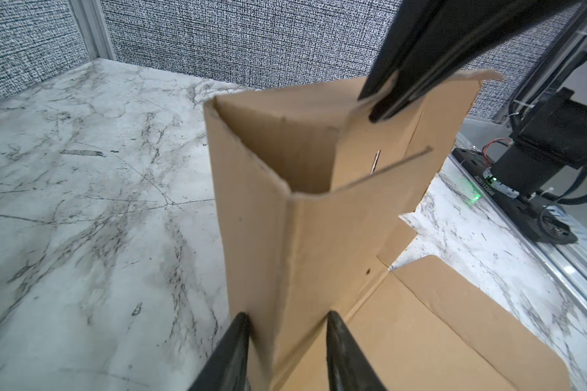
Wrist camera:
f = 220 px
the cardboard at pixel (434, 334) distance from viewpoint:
18 centimetres
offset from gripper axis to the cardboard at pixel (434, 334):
Right: 12 centimetres / down: 9 centimetres
